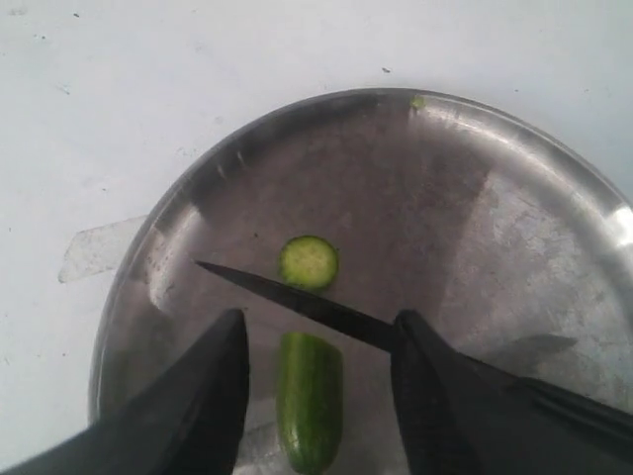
Tell me how wide the cut round slice is.
(a) 3.5 cm
(b) 2.5 cm
b
Figure out whether the vegetable or the blade is nearer the camera.
(a) the blade
(b) the vegetable
b
Distance of the cut round slice from the lens?
(a) 28.7 cm
(b) 19.9 cm
(c) 41.3 cm
(d) 13.8 cm
b
